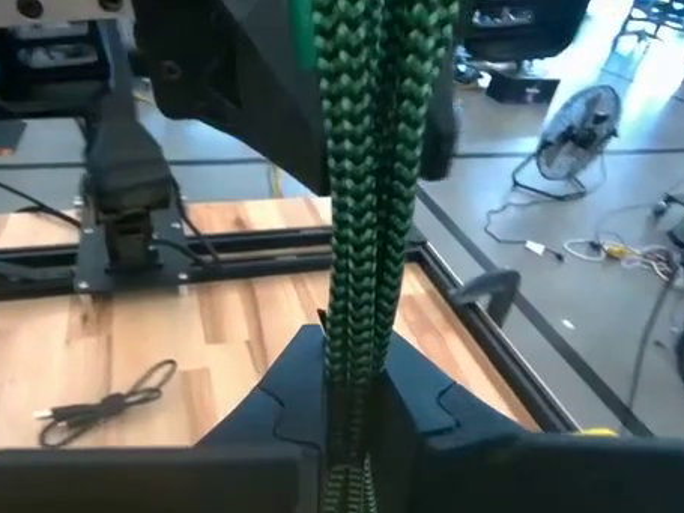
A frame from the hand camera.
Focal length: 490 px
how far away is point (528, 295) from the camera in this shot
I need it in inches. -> 82.2 inches
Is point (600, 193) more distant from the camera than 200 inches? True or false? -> False
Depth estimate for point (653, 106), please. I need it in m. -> 4.498 metres
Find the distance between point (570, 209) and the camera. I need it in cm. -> 279.5 centimetres
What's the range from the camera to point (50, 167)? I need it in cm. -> 239.3 centimetres
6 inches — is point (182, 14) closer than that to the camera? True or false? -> True
